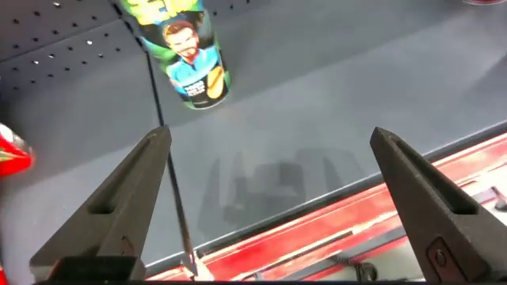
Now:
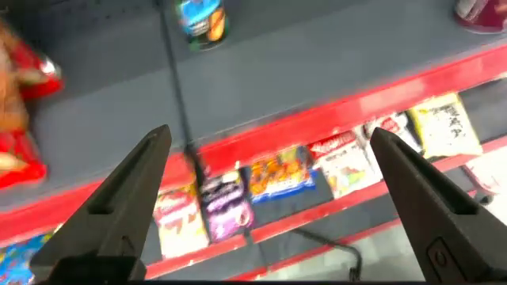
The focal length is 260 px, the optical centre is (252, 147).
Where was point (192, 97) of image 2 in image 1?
[191, 183]
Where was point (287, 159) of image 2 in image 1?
hidden
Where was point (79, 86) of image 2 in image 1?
[52, 162]
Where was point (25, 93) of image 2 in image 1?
out of view
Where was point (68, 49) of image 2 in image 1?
[38, 107]
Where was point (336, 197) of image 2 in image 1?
[355, 232]
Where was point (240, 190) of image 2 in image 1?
hidden
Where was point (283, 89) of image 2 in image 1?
[308, 172]
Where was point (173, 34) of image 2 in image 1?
[162, 86]
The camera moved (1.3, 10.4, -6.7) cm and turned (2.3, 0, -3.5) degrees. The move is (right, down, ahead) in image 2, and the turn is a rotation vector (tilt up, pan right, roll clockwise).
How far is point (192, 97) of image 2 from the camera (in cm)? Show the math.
Match in image 1: (191, 183)
Lens distortion: small
Without the rotation = (191, 183) rotated by (-2.3, 0, 3.5) degrees = (188, 190)
Parallax in y = 190 - 97 = 93 px
Pixels from centre = 190 - 147 = 43 px
Depth = (focal length × move down - pixels from centre × move ahead) / parallax = (260 × 10.4 - 43 × (-6.7)) / 93 = (2704 - (-288.1)) / 93 = 2992.1 / 93 = 32.2 cm
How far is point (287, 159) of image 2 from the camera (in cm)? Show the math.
Match in image 1: hidden, so can't triangulate
Depth ≈ 67.5 cm
